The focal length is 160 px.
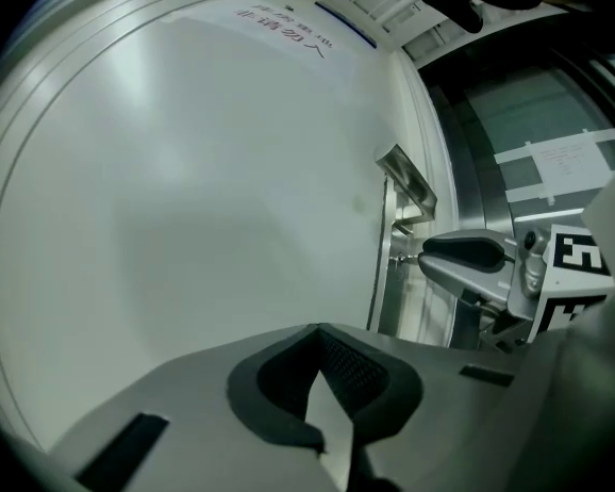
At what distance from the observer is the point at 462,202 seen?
0.392 meters

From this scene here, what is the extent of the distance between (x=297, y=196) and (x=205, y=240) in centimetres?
8.6

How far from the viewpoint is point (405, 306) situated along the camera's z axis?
21.5 centimetres

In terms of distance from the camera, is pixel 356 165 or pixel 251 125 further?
pixel 356 165

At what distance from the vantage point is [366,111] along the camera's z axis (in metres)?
0.220

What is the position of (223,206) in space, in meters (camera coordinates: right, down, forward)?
(-0.064, -0.030, 0.115)

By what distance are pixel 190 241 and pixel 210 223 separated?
0.75 inches

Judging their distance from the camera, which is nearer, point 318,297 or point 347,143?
point 318,297

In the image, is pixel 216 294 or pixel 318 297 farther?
pixel 318 297

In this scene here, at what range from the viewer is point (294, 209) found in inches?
5.65

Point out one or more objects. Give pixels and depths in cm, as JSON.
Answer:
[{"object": "door", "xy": [285, 230], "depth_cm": 13.8}]

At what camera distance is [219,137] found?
0.113 meters

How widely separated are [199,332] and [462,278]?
0.752ft

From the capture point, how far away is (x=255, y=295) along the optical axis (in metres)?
0.122

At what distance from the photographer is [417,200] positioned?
16.0 cm

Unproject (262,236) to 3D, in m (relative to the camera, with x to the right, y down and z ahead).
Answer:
(-0.037, -0.007, 0.128)

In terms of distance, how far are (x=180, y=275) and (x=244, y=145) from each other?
4.57 inches

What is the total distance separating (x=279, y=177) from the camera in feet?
0.453
